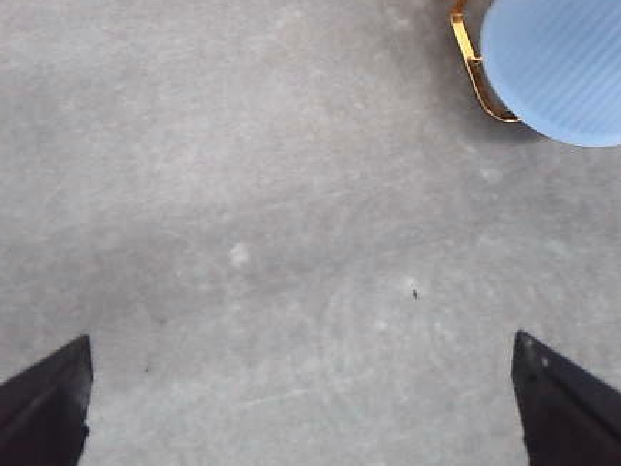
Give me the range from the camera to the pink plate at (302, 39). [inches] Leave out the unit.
No pink plate visible
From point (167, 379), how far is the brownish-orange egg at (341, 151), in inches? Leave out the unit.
Can't see any brownish-orange egg
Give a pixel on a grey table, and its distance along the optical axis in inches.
(184, 143), 11.7 in
